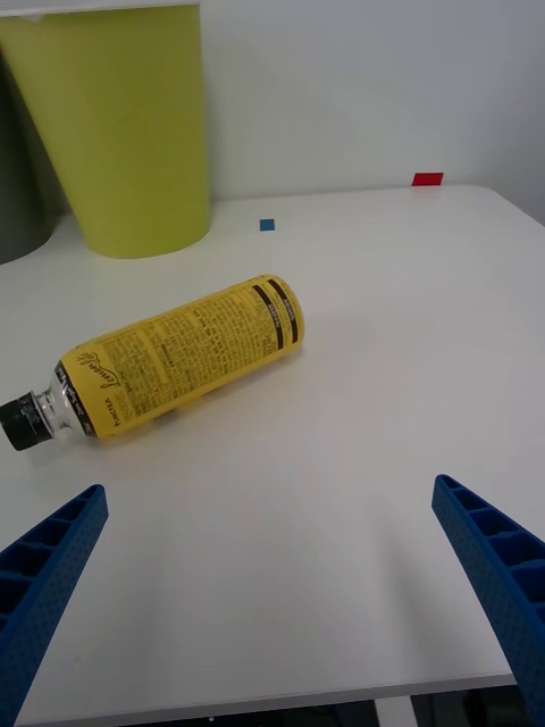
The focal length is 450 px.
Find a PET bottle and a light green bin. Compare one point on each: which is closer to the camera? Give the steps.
PET bottle: pixel (182, 353), depth ≈ 28.6 cm
Light green bin: pixel (119, 119), depth ≈ 41.4 cm
Depths: 28.6 < 41.4
Closer: PET bottle
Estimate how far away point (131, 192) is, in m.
0.463
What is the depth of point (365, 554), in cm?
23.0
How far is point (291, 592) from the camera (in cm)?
21.7
